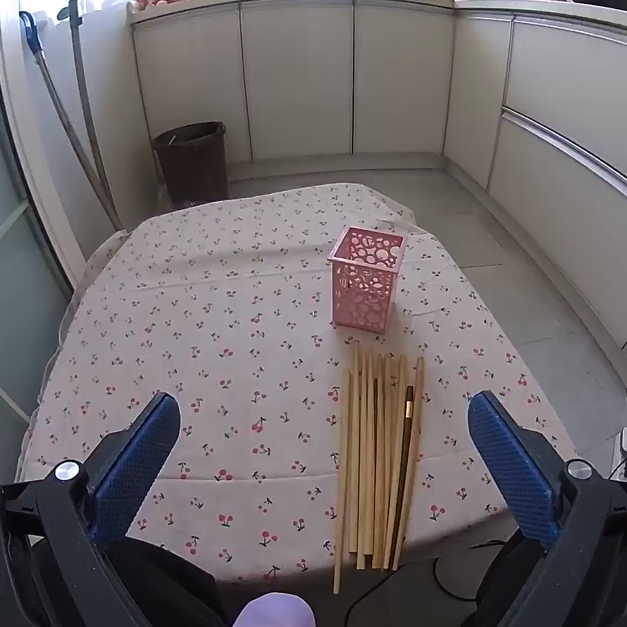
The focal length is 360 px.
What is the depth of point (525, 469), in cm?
7.1
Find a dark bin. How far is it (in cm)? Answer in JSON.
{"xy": [192, 159], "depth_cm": 100.6}
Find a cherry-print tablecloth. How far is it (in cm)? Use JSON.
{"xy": [222, 323], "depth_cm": 45.3}
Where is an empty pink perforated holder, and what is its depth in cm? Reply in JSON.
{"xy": [368, 277], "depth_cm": 38.2}
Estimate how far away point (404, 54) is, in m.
1.10
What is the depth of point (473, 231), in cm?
110.2
